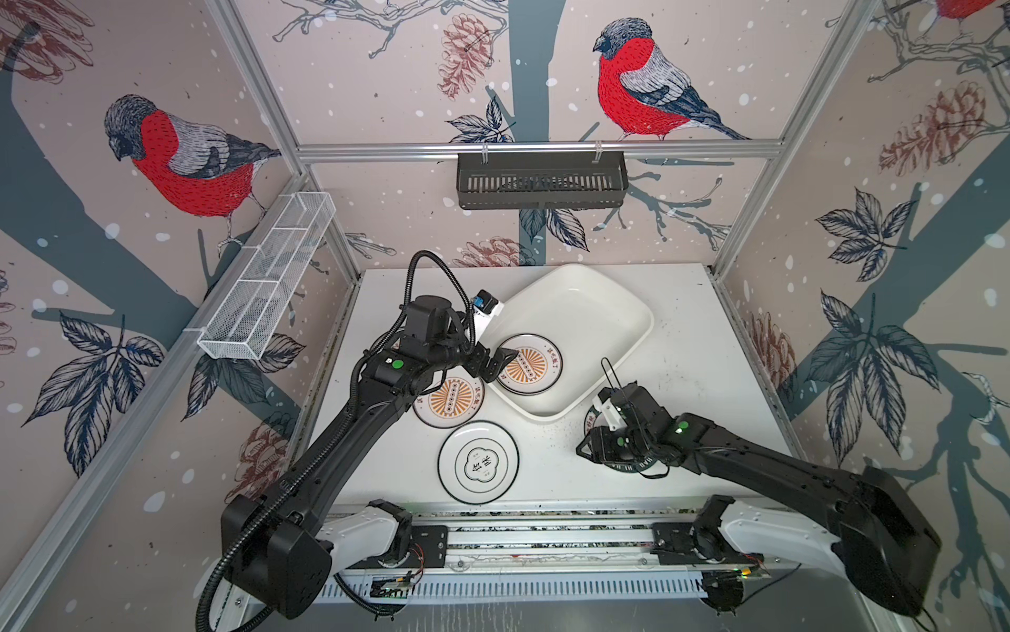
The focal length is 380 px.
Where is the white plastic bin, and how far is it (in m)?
(596, 323), 1.069 m
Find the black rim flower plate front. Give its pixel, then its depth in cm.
(478, 463), 85.0 cm
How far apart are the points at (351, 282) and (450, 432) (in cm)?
66.7
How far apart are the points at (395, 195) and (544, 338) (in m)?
0.577
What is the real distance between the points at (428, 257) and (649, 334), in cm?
61.2
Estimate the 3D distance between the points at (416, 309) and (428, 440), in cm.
44.7
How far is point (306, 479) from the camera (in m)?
0.422
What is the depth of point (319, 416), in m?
0.936
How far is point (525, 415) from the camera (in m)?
0.840
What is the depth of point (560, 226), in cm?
116.8
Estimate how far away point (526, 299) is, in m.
1.059
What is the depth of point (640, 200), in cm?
108.7
